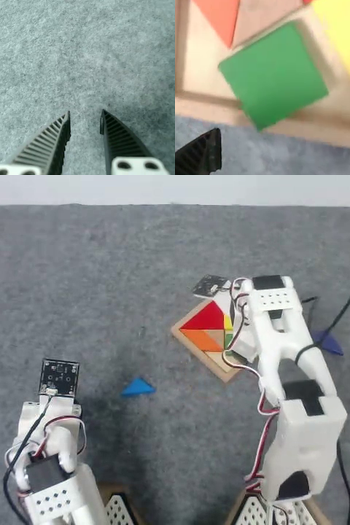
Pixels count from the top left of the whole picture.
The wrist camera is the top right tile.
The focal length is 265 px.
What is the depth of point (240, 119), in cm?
14.0
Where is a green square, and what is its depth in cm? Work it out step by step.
Location: (274, 75)
Endpoints: (237, 97), (311, 56)
Apparent span = √((311 − 237)² + (97 − 56)²) = 85 px
Real span ≈ 3.8 cm
Distance = focal length × real span ÷ apparent span = 265 × 3.8 ÷ 85 = 11.8 cm
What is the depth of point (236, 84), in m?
0.123
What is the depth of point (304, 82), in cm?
12.0
